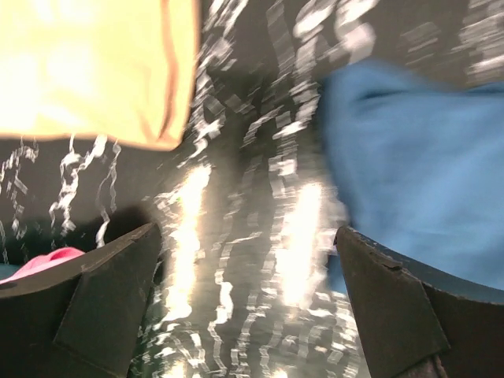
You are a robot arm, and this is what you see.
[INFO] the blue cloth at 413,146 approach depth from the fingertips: 11.8 cm
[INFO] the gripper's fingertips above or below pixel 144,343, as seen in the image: Above
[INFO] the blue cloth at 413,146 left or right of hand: Right
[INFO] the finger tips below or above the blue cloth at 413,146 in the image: Below
